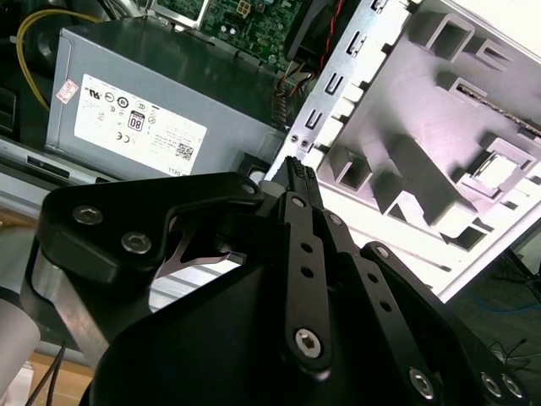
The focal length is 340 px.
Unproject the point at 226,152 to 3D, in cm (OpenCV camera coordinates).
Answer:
(-2.8, -3.1, 21.7)

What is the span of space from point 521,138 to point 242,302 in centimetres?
41.0

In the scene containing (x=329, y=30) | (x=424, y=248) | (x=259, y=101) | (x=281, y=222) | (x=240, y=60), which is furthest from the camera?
(x=424, y=248)

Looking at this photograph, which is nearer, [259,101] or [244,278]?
[244,278]

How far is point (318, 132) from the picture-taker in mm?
193

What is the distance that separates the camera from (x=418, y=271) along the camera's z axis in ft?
1.57

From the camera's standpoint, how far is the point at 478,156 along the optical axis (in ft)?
1.23

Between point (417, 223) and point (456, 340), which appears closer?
point (456, 340)

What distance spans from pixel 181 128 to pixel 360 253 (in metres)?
0.14

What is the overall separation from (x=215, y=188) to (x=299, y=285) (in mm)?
46

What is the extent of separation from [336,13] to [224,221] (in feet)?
0.41

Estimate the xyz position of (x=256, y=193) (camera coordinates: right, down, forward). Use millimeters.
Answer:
(-5, -3, 122)

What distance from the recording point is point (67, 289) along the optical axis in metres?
0.07

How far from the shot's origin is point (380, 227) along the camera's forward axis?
44.0 cm

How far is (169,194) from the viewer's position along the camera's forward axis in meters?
0.10

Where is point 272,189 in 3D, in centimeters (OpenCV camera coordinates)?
(0.1, -0.5, 13.6)

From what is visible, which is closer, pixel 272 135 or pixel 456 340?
pixel 456 340

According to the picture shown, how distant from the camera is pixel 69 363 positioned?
2.961 ft

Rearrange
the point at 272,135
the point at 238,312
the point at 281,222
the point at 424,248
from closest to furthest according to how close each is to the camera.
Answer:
the point at 238,312
the point at 281,222
the point at 272,135
the point at 424,248

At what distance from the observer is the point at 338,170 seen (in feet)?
1.18

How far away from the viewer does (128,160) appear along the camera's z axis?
22.3cm

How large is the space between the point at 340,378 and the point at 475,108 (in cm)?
36.9

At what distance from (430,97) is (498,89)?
6.6 cm
